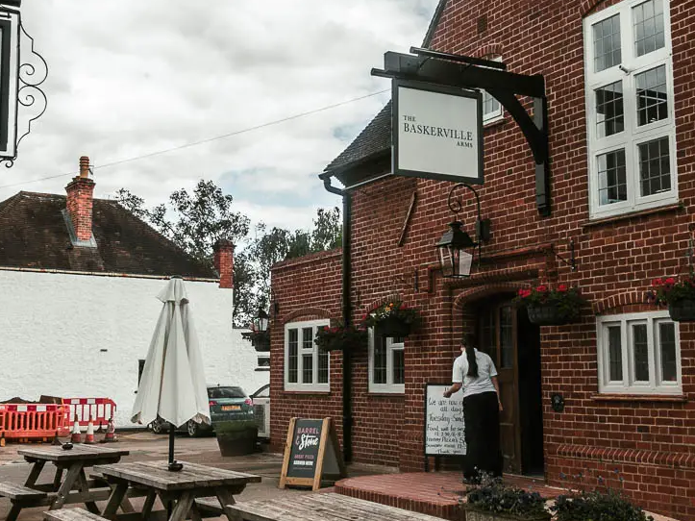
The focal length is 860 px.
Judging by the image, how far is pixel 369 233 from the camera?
15.0 metres

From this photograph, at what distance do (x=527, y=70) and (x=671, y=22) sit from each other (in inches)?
85.2

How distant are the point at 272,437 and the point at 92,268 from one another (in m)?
14.6

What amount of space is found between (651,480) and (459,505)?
1964mm

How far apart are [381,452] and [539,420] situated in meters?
2.90

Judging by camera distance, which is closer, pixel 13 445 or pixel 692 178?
pixel 692 178

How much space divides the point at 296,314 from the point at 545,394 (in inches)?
287

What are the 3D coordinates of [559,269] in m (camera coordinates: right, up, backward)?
(2.51, -0.11, -10.36)

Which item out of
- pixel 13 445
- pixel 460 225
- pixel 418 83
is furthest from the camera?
pixel 13 445

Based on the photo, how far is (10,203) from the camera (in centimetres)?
3107

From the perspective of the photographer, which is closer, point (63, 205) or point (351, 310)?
point (351, 310)

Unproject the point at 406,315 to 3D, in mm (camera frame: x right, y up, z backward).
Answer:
(853, -808, -12664)

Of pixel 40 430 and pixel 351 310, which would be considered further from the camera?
pixel 40 430

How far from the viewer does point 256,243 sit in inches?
2162

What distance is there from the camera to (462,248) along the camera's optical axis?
11615 mm

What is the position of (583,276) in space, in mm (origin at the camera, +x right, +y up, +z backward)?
(2697, -183, -10052)

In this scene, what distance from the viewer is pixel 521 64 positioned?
11.2 meters

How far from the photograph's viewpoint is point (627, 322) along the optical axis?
31.3 ft

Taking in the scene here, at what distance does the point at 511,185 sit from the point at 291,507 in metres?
6.63

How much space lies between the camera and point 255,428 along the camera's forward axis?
17553 mm

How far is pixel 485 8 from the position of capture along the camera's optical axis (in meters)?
12.0

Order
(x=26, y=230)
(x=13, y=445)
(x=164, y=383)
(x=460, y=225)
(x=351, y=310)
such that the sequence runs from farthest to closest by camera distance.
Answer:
(x=26, y=230) > (x=13, y=445) > (x=351, y=310) > (x=460, y=225) > (x=164, y=383)

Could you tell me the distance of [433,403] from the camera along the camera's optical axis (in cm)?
1174
